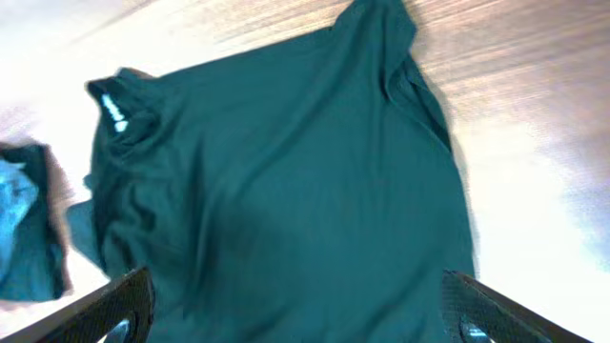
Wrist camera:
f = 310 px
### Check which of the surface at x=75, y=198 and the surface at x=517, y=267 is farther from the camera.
the surface at x=75, y=198

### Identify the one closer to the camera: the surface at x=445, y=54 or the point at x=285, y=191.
the surface at x=445, y=54

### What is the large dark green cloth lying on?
a wooden surface

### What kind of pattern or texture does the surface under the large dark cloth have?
light wood grain

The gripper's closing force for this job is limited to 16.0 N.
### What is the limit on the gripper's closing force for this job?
The gripper's closing force is limited to 16.0 N.

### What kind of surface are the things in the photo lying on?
They are lying on a light wooden surface.

